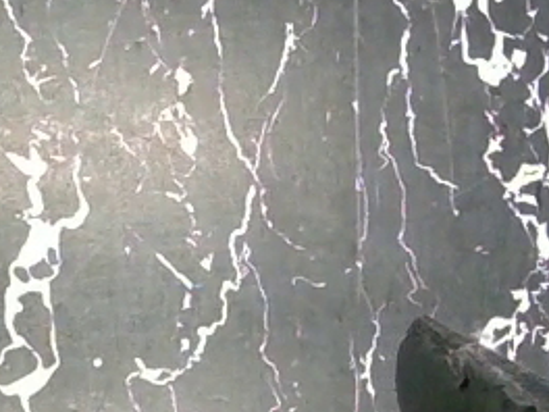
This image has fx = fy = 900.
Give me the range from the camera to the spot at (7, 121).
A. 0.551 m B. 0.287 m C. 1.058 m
B.

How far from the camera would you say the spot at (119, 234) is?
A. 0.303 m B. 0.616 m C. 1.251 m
A.

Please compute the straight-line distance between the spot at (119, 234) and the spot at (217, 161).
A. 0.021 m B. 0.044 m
B.

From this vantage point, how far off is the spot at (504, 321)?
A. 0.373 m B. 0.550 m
A.

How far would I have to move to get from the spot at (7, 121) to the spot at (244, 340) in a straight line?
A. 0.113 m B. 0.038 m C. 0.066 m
A.

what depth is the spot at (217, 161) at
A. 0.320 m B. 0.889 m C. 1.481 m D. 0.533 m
A.

